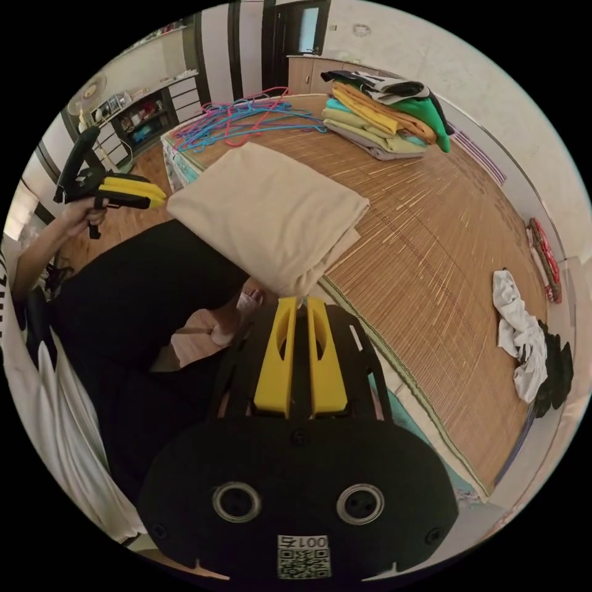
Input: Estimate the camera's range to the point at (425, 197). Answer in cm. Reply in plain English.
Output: From where the picture was taken, the point at (425, 197) is about 38.3cm away.
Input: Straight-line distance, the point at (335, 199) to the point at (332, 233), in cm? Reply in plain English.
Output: Straight-line distance, the point at (335, 199) to the point at (332, 233): 8.3cm.
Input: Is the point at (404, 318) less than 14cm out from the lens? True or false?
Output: false
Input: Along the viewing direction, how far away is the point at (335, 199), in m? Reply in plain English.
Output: The point at (335, 199) sits 0.270m from the camera.
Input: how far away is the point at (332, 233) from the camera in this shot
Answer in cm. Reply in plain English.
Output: The point at (332, 233) appears at a camera distance of 24.5cm.
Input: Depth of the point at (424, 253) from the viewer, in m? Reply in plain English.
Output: The point at (424, 253) appears at a camera distance of 0.314m.
